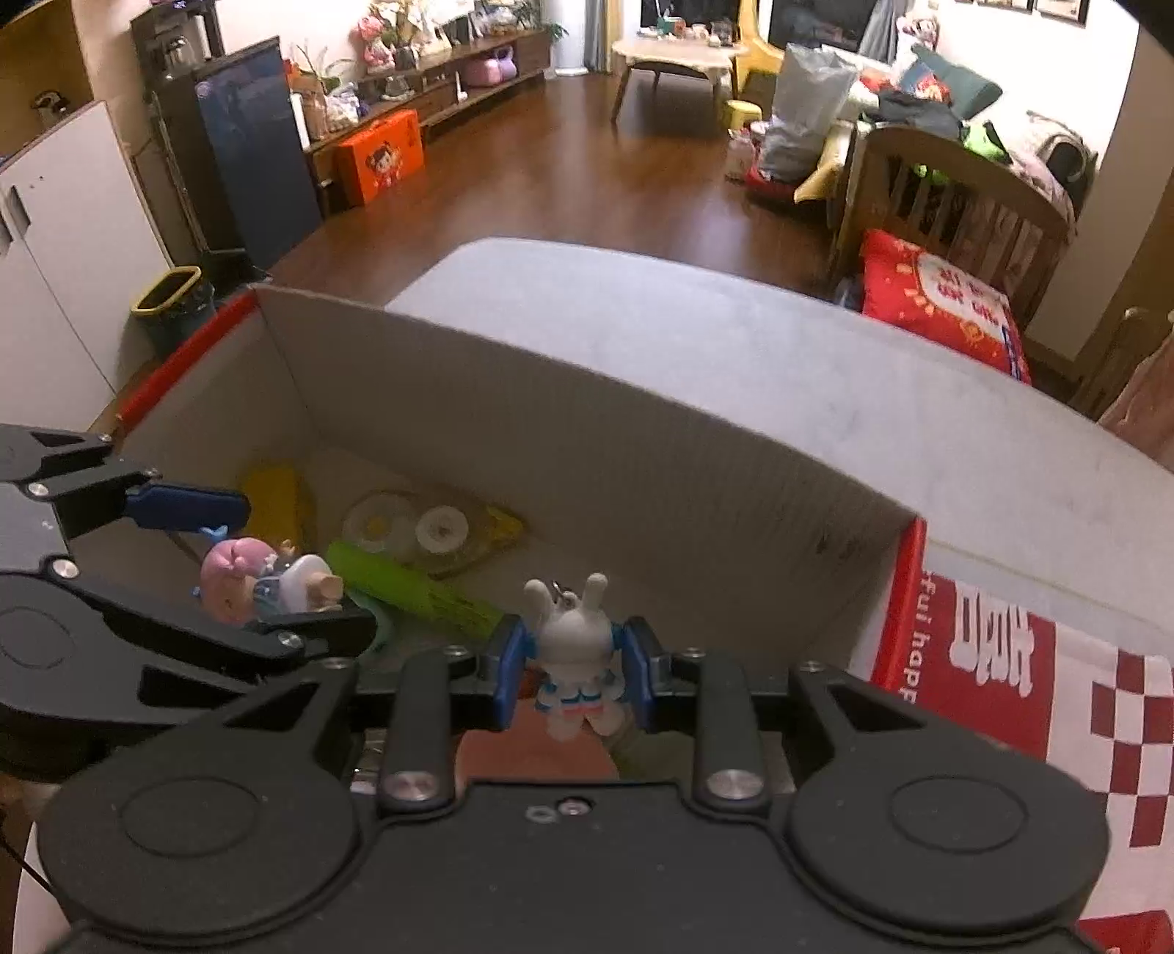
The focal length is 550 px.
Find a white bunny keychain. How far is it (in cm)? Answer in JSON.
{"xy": [572, 647], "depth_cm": 13.4}
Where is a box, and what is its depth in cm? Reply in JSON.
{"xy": [385, 150], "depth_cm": 191.5}
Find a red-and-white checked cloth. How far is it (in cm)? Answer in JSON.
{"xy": [980, 643], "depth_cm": 21.3}
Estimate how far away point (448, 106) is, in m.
2.33
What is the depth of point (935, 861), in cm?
3.8
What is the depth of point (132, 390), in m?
1.29
